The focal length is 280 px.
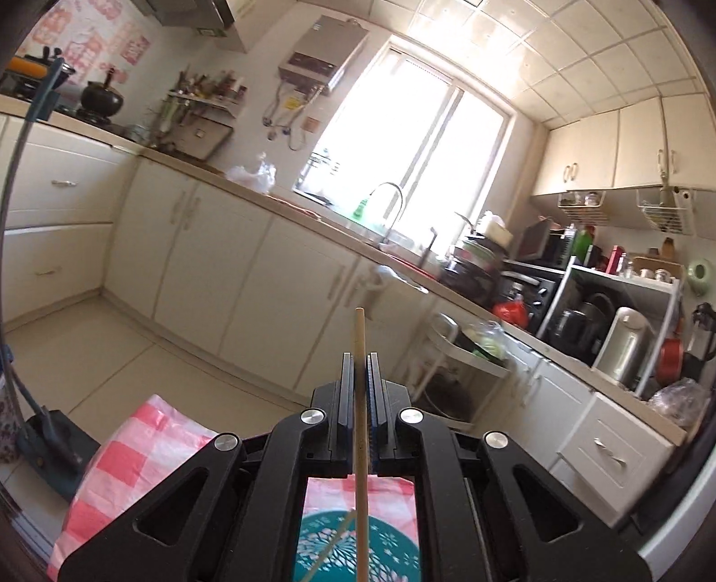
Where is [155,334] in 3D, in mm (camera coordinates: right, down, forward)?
(-951, 203, 1043)

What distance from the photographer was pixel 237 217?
986mm

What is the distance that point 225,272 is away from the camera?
1.025 m

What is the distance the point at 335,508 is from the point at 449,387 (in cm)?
91.4

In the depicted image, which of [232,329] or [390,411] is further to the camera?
[232,329]

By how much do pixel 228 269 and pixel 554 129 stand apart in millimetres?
2347

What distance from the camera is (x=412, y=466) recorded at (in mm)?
64

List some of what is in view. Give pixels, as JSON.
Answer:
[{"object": "single chopstick", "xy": [359, 341]}, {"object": "teal basket", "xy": [393, 551]}]

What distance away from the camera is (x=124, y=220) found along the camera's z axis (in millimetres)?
904

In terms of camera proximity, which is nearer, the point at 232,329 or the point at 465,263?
the point at 232,329

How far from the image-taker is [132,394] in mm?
684

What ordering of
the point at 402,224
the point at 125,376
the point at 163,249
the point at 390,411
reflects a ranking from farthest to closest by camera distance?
the point at 402,224
the point at 163,249
the point at 125,376
the point at 390,411

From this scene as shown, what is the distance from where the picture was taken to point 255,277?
104.4 cm

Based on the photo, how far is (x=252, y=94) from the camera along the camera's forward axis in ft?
4.286

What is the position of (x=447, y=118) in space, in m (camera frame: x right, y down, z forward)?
(0.615, -1.180, 1.571)

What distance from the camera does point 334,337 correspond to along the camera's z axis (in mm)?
1127

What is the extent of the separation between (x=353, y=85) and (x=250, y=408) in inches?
72.79

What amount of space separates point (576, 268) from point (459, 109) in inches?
52.63
